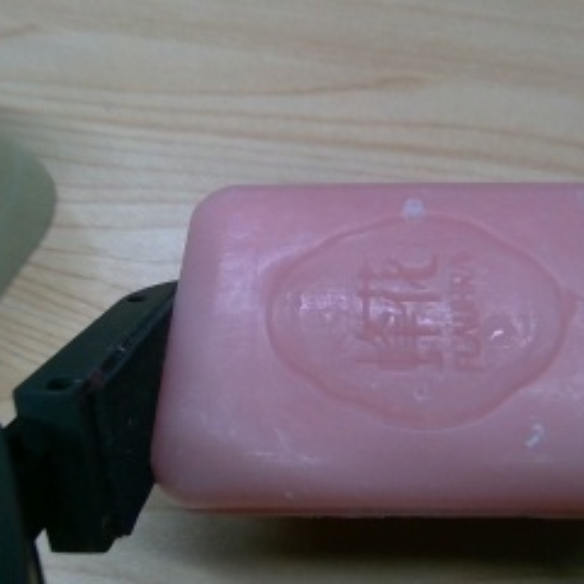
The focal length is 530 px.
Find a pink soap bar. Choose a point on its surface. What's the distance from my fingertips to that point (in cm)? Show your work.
Where the fingertips would meet: at (406, 322), depth ≈ 11.2 cm
Pink soap bar: at (422, 346), depth ≈ 7.1 cm
Forward = object depth - fingertip depth = 7.1 - 11.2 = -4.1 cm
Right of the fingertips ≈ -0.1 cm
Down from the fingertips ≈ 0.1 cm
Distance = sqrt(forward^2 + right^2 + down^2) = sqrt((-4.1)^2 + (-0.1)^2 + 0.1^2) = 4.1 cm
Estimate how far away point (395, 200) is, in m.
0.081
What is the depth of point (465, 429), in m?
0.067
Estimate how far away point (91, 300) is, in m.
0.117
